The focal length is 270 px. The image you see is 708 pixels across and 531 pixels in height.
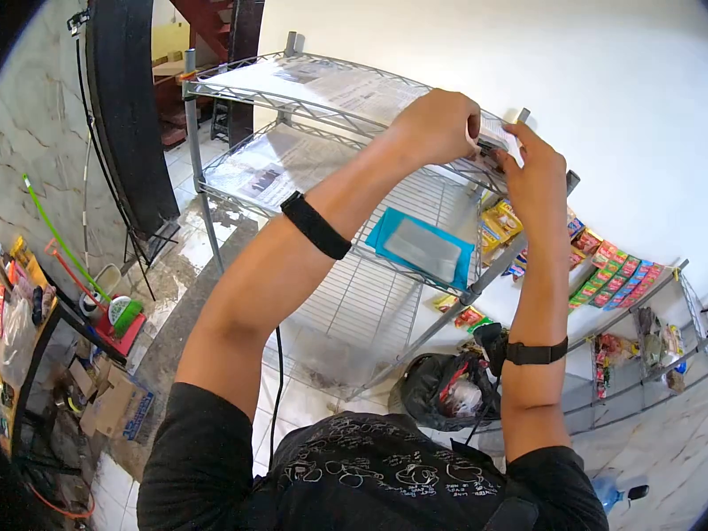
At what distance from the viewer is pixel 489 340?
0.329 m

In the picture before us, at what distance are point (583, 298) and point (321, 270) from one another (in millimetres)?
952

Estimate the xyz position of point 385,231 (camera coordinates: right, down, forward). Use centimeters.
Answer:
(5.6, -6.1, 47.8)

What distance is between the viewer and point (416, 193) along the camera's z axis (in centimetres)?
59.3

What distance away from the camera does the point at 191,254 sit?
66.85 inches

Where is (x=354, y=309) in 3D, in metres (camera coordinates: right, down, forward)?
(0.001, 0.133, 0.815)

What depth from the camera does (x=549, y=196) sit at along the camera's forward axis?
0.212m

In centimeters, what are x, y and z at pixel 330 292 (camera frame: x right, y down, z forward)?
(-7.3, 8.2, 83.1)

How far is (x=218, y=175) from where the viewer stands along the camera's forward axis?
0.484 meters

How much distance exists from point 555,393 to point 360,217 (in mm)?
328

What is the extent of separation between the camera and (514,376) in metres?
0.269

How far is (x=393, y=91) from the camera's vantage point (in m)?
0.411

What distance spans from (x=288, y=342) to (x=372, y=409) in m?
0.625

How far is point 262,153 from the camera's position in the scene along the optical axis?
560mm

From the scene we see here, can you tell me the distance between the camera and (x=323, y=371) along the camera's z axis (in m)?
1.250

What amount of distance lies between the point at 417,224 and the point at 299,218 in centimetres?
31.9

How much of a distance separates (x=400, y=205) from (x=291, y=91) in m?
0.319
